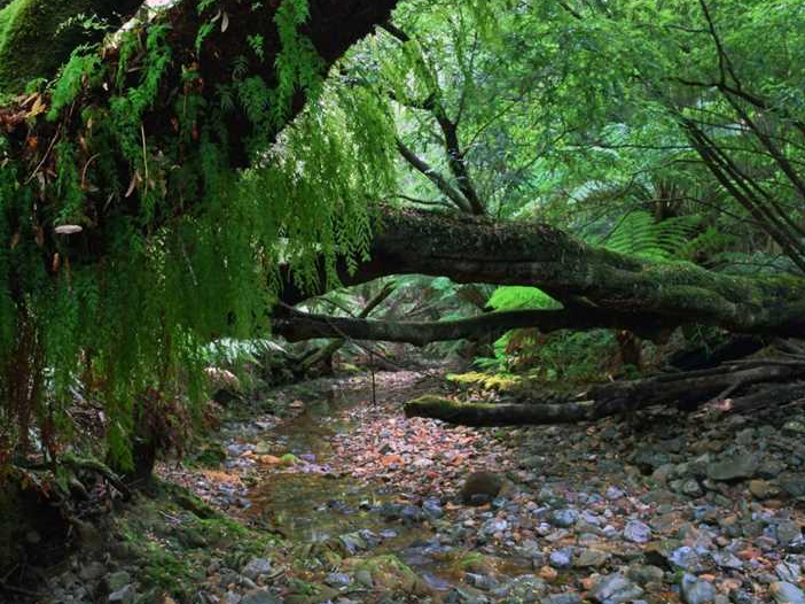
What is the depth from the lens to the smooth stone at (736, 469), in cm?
491.4
